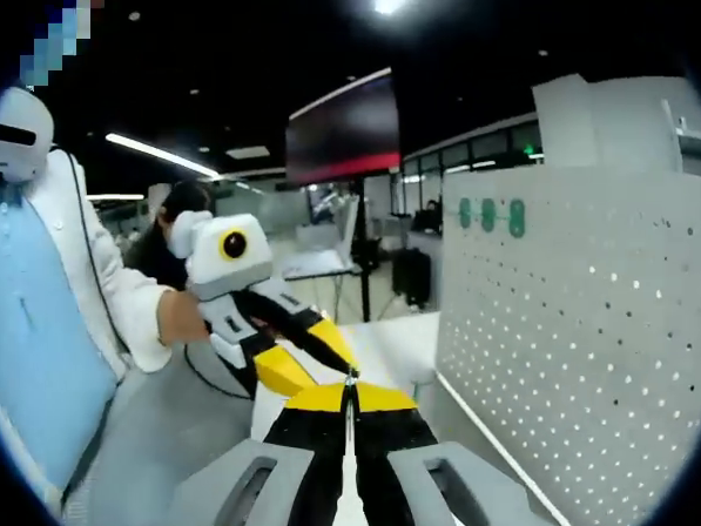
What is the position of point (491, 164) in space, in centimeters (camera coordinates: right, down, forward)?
(244.9, -171.4, 358.5)

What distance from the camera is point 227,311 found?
0.585 ft

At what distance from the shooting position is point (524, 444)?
0.193m

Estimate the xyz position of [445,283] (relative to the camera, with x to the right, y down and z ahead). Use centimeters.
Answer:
(16.3, 3.5, 40.4)

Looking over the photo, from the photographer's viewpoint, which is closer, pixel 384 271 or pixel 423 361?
pixel 423 361

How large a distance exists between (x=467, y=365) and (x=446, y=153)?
5.063 meters

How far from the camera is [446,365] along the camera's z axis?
403mm

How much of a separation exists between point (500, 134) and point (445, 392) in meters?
4.350

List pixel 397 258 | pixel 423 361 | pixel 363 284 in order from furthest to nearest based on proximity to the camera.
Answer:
pixel 397 258
pixel 363 284
pixel 423 361

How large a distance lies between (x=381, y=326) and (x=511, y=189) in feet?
1.682

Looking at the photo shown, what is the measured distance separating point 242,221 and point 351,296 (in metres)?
2.978

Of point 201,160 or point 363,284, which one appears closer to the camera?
point 363,284

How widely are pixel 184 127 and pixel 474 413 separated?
4322mm

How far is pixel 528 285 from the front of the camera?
22.3cm

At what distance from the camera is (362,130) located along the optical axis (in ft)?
2.286

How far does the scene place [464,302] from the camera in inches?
13.80

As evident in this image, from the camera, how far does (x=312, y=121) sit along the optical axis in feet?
2.752

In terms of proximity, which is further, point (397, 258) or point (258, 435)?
point (397, 258)

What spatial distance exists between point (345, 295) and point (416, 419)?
10.265 feet

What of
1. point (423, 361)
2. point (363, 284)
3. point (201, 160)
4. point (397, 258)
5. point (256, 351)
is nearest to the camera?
point (256, 351)

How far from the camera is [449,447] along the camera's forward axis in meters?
0.052

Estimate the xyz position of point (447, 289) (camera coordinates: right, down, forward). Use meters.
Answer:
(0.165, 0.044, 0.397)

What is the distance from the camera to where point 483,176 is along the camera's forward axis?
277 millimetres
